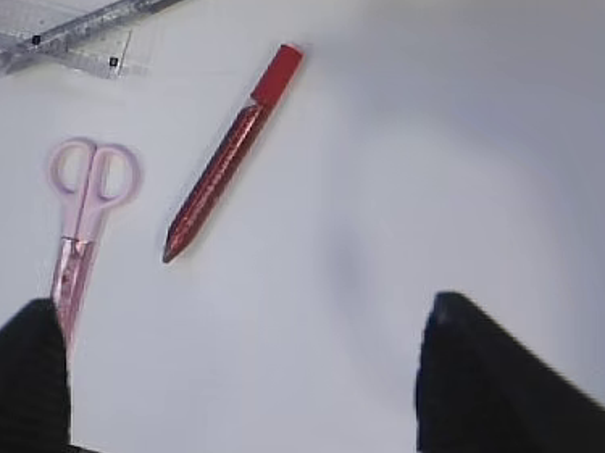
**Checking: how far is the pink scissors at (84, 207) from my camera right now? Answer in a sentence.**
It's roughly 43.2 centimetres from the lens.

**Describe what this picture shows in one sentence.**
A pair of pink scissors, a red pen-like object with a pointed end, and part of a clear ruler lie on a white surface, with dark gripper fingers at the bottom corners.

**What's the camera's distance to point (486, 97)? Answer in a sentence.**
It's about 38.9 centimetres away.

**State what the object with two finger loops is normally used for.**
Cutting paper

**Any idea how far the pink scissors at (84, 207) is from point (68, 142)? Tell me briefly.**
3.8 centimetres or so.

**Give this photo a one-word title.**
Stationery

